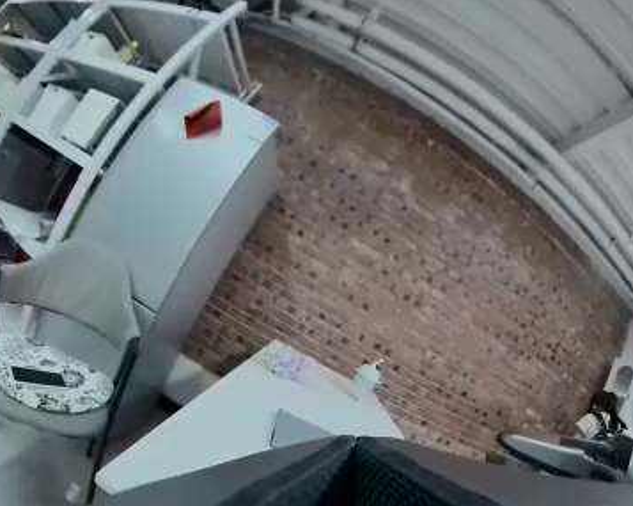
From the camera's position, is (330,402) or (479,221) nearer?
(330,402)

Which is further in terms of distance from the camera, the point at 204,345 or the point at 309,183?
the point at 309,183

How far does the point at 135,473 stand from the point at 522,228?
2.421 metres

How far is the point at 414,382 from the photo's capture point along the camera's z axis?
4.990 feet

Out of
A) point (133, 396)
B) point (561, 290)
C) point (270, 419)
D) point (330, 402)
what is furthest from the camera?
point (561, 290)

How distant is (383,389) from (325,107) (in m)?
1.952

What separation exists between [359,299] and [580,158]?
1.911 m

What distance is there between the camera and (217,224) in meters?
1.108

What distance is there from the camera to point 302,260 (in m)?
1.638

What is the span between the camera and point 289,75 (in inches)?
73.60

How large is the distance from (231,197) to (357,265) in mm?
866

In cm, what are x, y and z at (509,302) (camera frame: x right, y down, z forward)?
(142.1, 32.2, 164.7)

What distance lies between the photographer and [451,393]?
4.966 feet

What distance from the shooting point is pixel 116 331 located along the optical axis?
82.4 cm

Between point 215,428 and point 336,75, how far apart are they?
7.342ft

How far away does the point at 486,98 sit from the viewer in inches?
55.16

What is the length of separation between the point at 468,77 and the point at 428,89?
48.3cm

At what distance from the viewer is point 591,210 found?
57.52 inches

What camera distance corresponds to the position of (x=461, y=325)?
1603 mm

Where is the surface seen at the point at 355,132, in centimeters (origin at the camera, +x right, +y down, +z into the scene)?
(25.2, -83.7, 180.7)

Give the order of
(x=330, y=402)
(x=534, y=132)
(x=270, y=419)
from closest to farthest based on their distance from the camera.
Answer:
(x=270, y=419)
(x=330, y=402)
(x=534, y=132)

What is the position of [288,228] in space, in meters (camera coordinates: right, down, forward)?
(-0.174, -0.154, 1.670)

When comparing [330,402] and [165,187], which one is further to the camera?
[165,187]
